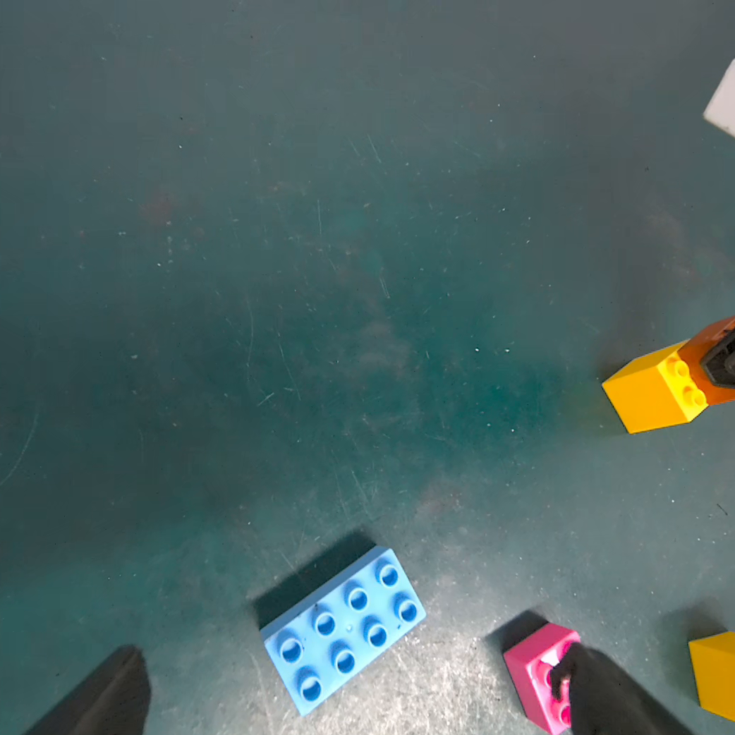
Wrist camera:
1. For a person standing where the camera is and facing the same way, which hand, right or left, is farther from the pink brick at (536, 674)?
left
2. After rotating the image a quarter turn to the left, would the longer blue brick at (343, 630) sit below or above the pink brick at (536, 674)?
below
